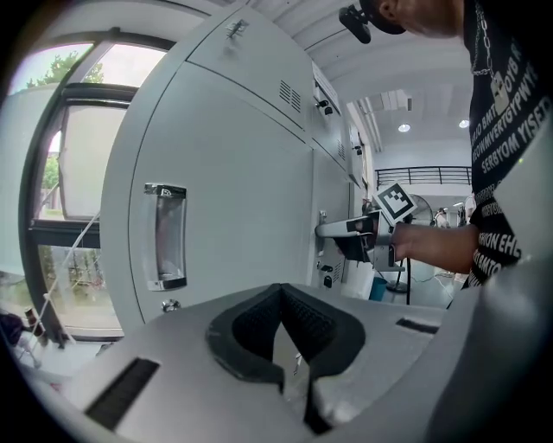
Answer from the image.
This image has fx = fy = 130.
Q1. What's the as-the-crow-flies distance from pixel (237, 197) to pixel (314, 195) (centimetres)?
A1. Around 18.4 centimetres.

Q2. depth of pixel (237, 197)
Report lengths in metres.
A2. Pixel (237, 197) sits about 0.160 metres away.

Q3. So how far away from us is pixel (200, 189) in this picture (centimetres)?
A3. It's 12.7 centimetres away.

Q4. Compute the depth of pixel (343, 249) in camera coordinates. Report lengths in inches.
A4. Somewhere near 10.3 inches.

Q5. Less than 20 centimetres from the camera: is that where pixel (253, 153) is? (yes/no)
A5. Yes.

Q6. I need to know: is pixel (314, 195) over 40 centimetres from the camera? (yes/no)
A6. No.

